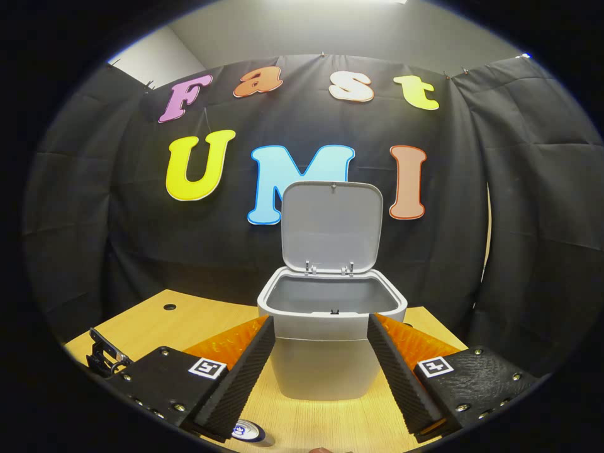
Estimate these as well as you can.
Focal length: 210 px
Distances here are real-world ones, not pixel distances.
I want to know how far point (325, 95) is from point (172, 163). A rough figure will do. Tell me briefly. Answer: Point (325, 95) and point (172, 163) sit about 27 inches from each other.
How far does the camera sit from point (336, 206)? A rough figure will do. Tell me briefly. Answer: The camera's distance to point (336, 206) comes out to 15 inches.
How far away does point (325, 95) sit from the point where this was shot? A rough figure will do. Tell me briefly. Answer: The range from the camera to point (325, 95) is 25 inches.
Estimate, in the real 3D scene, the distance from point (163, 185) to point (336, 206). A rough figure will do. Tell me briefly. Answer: distance from point (163, 185) to point (336, 206) is roughly 28 inches
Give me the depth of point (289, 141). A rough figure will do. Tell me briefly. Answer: Point (289, 141) appears at a camera distance of 25 inches.
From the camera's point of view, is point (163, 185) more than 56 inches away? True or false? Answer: false
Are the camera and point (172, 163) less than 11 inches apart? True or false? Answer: false
